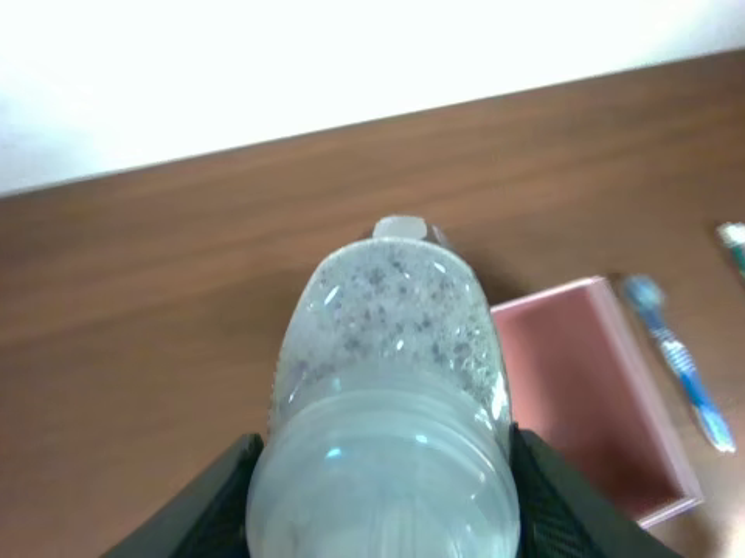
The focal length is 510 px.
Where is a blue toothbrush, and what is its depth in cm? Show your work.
Position in the image: (644, 295)
Endpoints: (633, 276), (734, 451)
Apparent span = sqrt((734 - 633)**2 + (451 - 276)**2) = 202 px
Physical span ~ 19.7 cm
Depth = focal length * physical span / apparent span = 510 * 19.7 / 202 = 49.7 cm
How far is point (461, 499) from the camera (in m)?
0.070
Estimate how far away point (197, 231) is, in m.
0.508
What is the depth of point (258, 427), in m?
0.455
